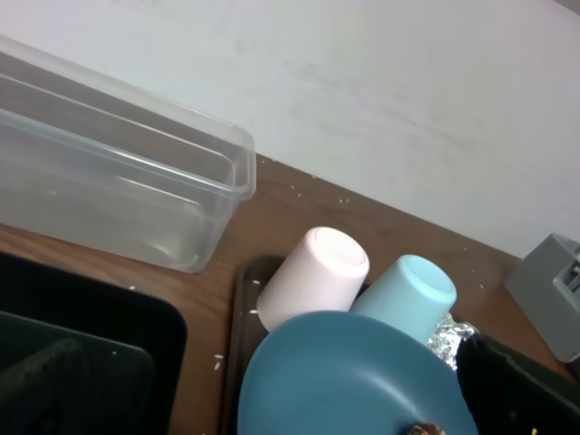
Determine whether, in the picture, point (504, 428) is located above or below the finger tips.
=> Point (504, 428) appears below the finger tips in the picture.
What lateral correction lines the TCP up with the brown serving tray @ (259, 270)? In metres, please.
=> 0.014 metres to the left or so.
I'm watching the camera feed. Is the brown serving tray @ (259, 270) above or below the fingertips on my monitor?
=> The brown serving tray @ (259, 270) appears above the fingertips in the picture.
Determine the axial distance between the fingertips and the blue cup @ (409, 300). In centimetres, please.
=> 18.3 centimetres more.
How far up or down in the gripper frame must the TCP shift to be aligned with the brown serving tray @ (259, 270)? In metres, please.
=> The gripper should go 0.139 metres down.
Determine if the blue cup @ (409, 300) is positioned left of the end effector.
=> No
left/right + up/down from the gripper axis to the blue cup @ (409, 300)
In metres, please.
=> Move the gripper 0.109 metres to the right and 0.125 metres down.
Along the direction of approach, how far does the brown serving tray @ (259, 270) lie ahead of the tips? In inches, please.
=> Roughly 9.8 inches.
